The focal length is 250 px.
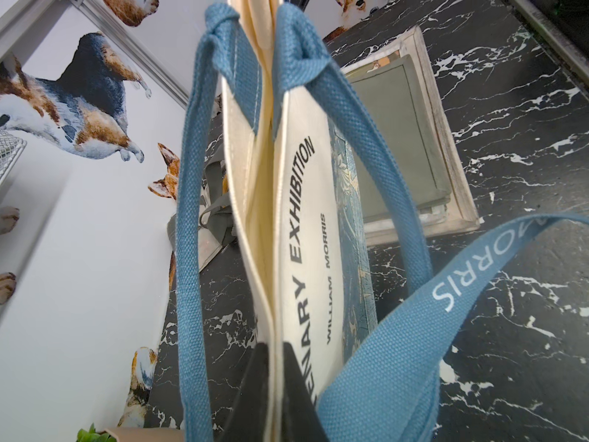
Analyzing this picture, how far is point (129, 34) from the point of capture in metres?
0.589

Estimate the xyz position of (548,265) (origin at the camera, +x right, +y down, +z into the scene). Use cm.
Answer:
(24.9, 4.0, 26.6)

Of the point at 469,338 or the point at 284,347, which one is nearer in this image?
the point at 284,347

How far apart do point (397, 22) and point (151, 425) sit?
2.774 ft

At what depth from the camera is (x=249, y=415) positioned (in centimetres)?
6.3

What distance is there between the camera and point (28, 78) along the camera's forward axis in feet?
1.354

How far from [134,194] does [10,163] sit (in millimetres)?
265

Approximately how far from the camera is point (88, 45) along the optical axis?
52.3cm

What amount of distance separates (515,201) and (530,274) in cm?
7.7

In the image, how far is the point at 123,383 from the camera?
1.429ft

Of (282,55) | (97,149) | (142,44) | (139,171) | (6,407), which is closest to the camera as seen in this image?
(282,55)

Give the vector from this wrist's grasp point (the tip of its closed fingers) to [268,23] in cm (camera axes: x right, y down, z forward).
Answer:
(-0.4, -12.9, 0.9)

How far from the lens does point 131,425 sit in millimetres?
431

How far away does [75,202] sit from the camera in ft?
1.427

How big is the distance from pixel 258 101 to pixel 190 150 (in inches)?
1.43

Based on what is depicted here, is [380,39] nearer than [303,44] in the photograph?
No

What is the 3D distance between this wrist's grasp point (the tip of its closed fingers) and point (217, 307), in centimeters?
39.1

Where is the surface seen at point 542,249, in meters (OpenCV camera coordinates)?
(0.249, 0.027, 0.271)

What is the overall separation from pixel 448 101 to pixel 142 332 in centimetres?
66.7

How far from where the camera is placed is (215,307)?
45.1 centimetres

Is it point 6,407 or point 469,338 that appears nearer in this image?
point 469,338

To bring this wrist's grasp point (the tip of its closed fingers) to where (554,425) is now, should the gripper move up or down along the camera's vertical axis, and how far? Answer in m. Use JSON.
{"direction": "down", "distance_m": 0.110}

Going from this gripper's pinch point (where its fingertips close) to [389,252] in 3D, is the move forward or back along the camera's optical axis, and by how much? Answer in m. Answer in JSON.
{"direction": "forward", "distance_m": 0.246}

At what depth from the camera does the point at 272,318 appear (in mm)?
83

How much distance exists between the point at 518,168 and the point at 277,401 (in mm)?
371

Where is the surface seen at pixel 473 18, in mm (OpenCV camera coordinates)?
(290, -309, 421)

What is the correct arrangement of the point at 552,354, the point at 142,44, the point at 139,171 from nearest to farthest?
1. the point at 552,354
2. the point at 139,171
3. the point at 142,44
